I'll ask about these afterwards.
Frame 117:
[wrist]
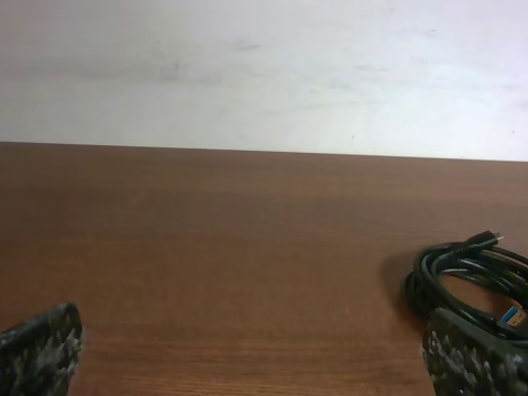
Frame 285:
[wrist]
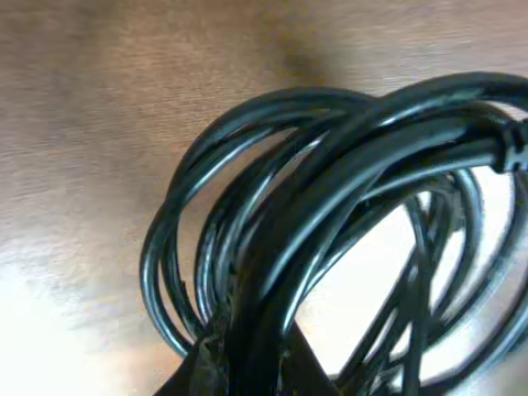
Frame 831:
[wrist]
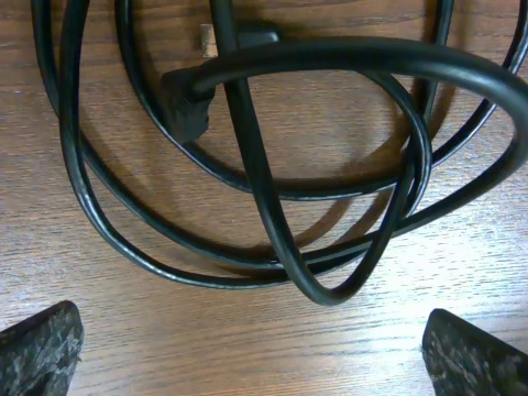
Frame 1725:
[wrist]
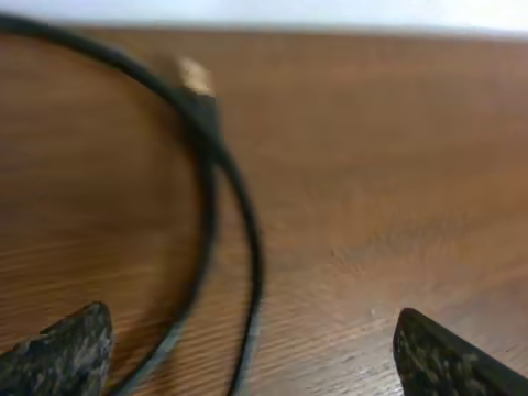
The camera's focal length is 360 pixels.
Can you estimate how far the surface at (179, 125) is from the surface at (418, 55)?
16.0 cm
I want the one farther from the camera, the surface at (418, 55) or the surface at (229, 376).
the surface at (418, 55)
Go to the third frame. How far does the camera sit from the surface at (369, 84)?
14.4 cm
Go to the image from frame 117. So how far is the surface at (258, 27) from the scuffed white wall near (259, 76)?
7.2 cm
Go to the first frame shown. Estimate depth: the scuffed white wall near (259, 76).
57.1 cm
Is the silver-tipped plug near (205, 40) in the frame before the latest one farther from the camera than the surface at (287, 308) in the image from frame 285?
yes
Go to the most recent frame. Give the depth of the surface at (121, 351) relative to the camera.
13.1 cm
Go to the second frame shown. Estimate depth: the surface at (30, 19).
13.2 cm
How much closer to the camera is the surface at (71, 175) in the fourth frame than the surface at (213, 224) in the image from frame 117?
30.8 cm
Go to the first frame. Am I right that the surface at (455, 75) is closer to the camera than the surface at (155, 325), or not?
no
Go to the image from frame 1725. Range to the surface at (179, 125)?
15.6 cm
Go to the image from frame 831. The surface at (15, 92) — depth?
13.2 cm
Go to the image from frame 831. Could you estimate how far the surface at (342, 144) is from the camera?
15.4 cm
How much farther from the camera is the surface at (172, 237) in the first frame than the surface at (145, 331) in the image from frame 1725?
28.2 cm
